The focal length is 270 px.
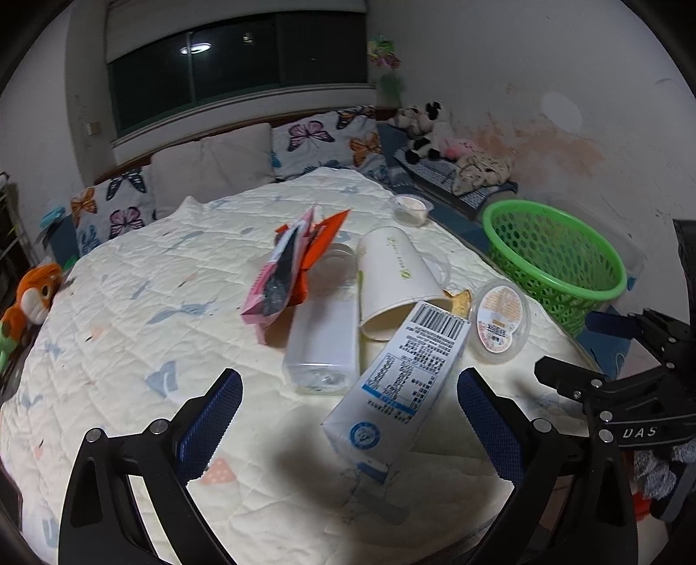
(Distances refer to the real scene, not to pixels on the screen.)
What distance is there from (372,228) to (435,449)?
0.313 meters

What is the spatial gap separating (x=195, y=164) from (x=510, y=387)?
1.283m

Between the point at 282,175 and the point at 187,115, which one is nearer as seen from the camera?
the point at 282,175

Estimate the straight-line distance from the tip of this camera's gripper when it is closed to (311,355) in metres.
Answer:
0.059

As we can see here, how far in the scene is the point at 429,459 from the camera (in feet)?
0.510

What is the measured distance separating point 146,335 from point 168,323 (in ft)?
0.116

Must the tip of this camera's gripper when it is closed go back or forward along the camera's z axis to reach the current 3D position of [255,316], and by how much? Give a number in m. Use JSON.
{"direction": "forward", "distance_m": 0.051}

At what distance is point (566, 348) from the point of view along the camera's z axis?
210 millimetres

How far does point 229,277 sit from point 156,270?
0.159 meters

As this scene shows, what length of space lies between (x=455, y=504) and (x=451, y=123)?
5.156ft

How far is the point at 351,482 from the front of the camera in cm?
14.9

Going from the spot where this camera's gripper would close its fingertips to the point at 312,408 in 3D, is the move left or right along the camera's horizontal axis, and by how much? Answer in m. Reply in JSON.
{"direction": "left", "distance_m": 0.027}

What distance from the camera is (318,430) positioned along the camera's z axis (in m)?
0.179

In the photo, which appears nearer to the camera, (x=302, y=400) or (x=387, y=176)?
(x=302, y=400)

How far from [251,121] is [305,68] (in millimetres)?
654

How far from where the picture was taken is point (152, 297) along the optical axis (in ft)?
0.996

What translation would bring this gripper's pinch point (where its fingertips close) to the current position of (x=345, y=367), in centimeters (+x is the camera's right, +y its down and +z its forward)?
(-0.1, 1.4, 4.8)

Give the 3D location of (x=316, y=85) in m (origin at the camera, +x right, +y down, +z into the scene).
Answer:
(-0.228, -1.580, 1.550)

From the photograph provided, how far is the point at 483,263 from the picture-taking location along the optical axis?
1.062ft

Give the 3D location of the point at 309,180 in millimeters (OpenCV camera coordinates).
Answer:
(-88, -273, 586)

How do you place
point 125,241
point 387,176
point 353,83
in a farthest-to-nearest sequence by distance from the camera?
point 353,83 → point 387,176 → point 125,241

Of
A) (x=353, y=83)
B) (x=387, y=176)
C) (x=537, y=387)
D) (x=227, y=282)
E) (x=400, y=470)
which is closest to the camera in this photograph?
(x=400, y=470)

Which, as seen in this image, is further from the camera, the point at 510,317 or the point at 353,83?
the point at 353,83

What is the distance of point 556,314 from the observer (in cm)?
27.8

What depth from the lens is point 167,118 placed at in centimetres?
124.7

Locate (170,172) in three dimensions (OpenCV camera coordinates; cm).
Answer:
(-79.1, -55.3, 91.5)

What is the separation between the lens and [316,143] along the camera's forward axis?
1.076 m
